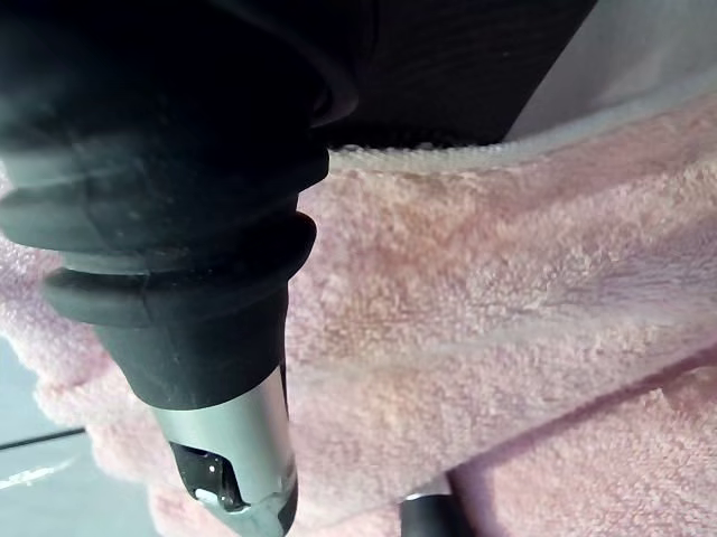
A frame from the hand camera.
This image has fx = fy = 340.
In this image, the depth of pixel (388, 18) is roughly 2.6 inches.
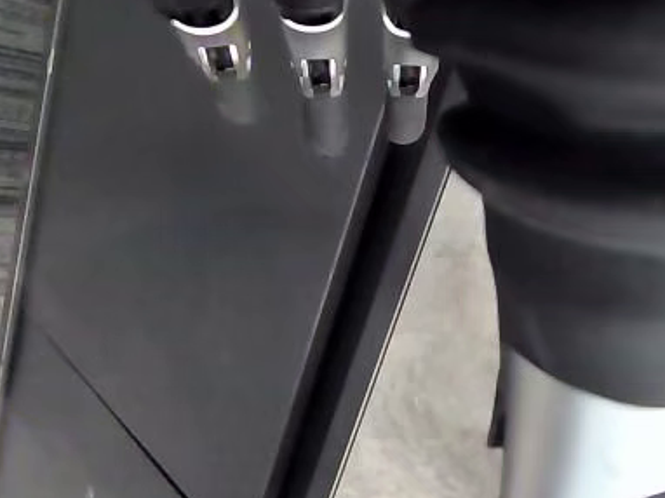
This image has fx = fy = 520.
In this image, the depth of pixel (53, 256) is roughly 19.1 inches.
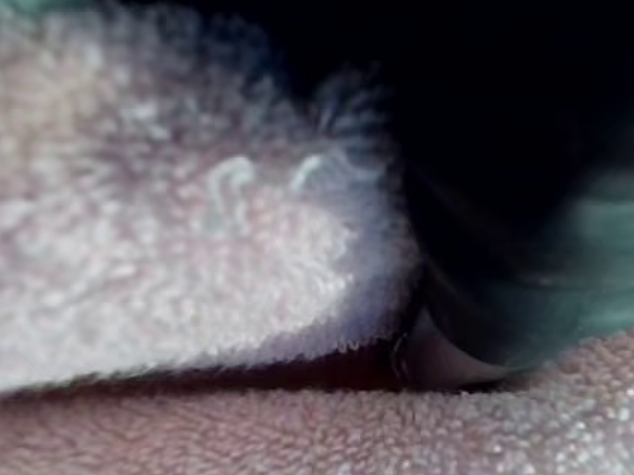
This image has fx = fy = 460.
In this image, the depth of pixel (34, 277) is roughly 3.2 inches.
